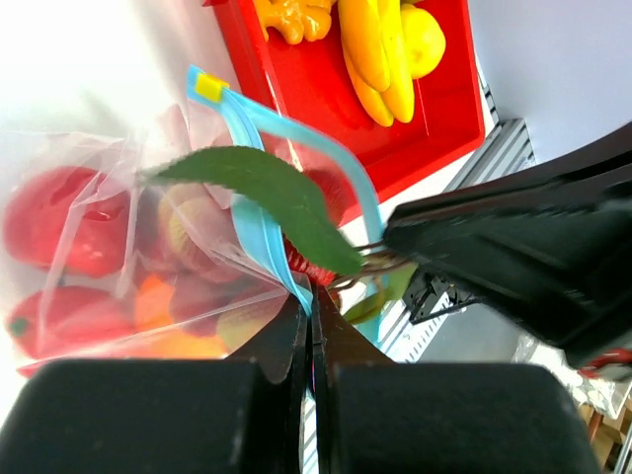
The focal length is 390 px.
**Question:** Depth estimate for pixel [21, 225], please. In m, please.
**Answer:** Roughly 0.277 meters from the viewpoint.

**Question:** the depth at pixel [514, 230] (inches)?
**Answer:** I'd estimate 5.5 inches.

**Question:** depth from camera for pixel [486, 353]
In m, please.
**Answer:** Approximately 0.715 meters.

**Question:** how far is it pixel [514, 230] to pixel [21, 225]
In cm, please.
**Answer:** Just about 31.9 centimeters.

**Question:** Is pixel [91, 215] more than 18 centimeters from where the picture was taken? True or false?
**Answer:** true

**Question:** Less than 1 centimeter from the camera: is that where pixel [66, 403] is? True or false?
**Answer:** false

